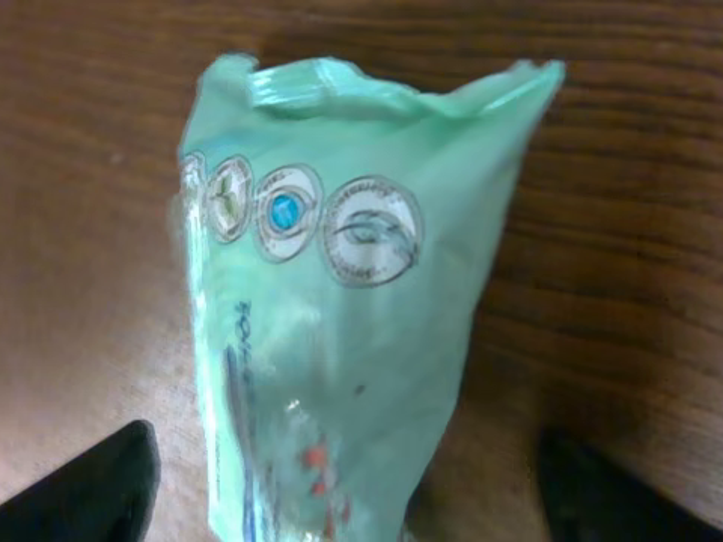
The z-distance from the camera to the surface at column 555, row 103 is 88mm.
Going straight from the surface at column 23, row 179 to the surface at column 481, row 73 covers 165mm.
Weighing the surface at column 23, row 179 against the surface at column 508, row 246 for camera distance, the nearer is the surface at column 508, row 246.
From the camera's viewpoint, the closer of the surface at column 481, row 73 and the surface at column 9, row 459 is the surface at column 481, row 73.
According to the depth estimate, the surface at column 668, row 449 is 91mm from the camera.
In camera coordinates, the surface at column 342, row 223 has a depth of 80mm.
